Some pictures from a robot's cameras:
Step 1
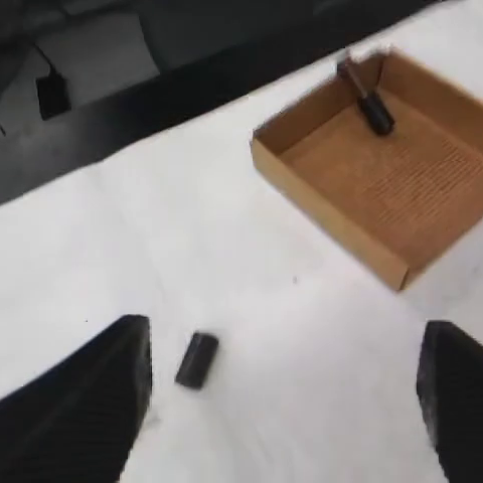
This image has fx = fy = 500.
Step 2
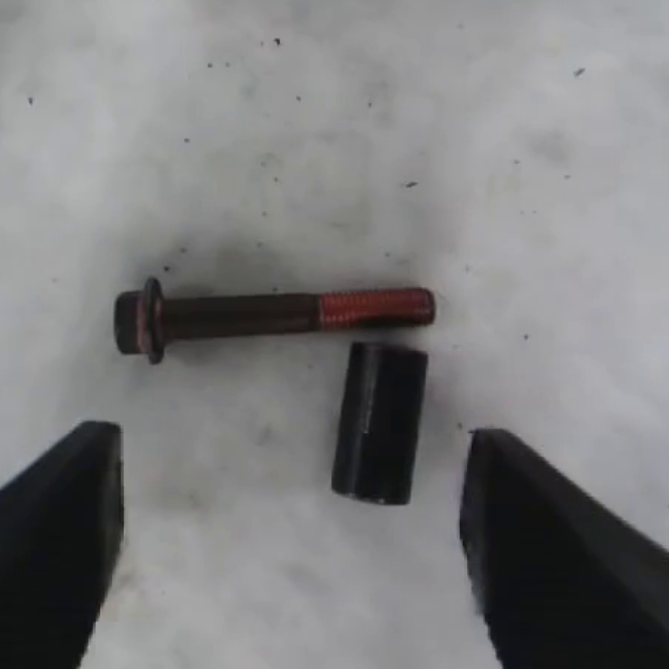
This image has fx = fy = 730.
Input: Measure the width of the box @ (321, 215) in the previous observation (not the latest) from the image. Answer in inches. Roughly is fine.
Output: 6 inches
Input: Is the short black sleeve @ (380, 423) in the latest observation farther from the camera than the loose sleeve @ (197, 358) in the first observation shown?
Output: nope
